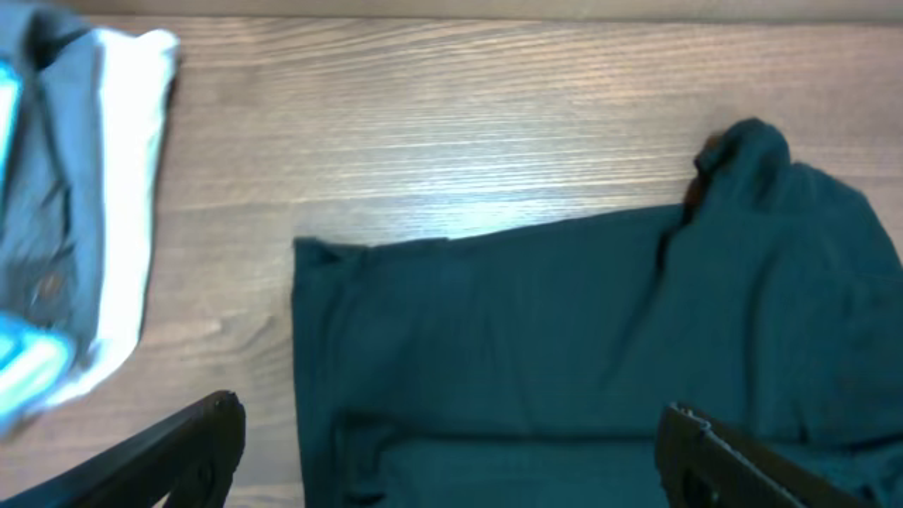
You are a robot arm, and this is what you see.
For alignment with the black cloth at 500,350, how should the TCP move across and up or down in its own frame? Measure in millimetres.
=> Go 38 millimetres to the right and 159 millimetres down.
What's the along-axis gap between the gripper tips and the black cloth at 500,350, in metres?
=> The black cloth at 500,350: 0.227 metres.
